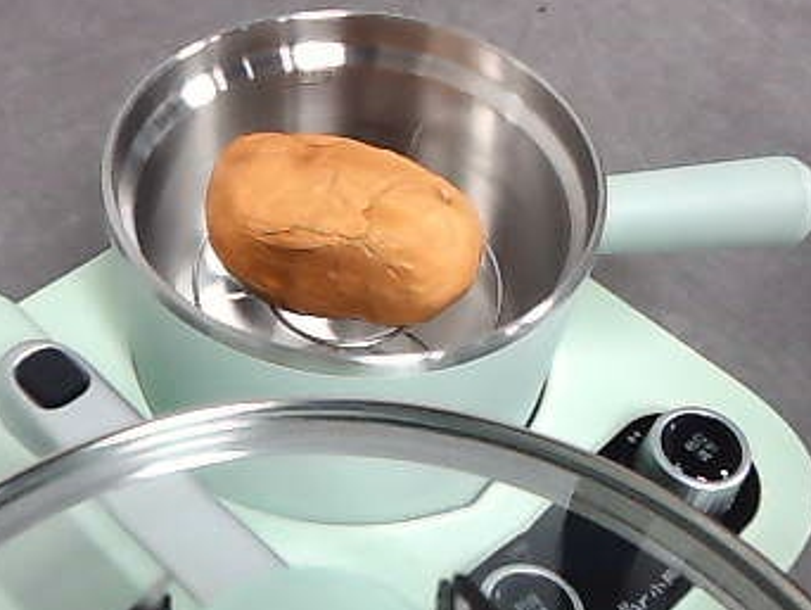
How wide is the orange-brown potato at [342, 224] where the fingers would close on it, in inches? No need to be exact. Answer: It's about 2in across.
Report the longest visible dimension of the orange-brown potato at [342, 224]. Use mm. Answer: 89mm.
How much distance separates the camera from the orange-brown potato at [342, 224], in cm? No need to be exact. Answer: Looks like 33cm.
